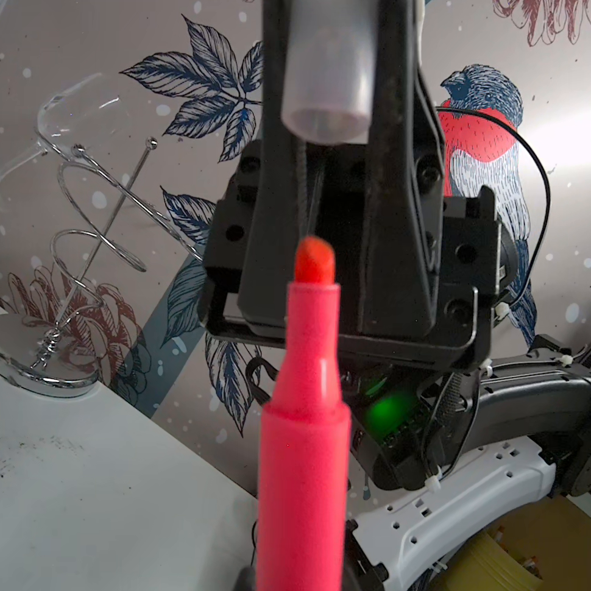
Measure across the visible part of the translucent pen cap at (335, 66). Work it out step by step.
Actual span ≈ 1.5 cm
Opposite edges: (286, 63), (375, 70)
Span in the image = sqrt((375 - 286)^2 + (70 - 63)^2) = 89 px
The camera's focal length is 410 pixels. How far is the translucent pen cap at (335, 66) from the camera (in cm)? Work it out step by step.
Depth = focal length * actual span / span in the image = 410 * 1.5 / 89 = 6.9 cm
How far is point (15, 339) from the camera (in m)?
0.525
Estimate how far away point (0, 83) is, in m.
0.602
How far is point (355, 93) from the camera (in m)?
0.068
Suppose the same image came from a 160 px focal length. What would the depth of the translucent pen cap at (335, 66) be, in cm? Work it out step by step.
Depth = focal length * actual span / span in the image = 160 * 1.5 / 89 = 2.7 cm
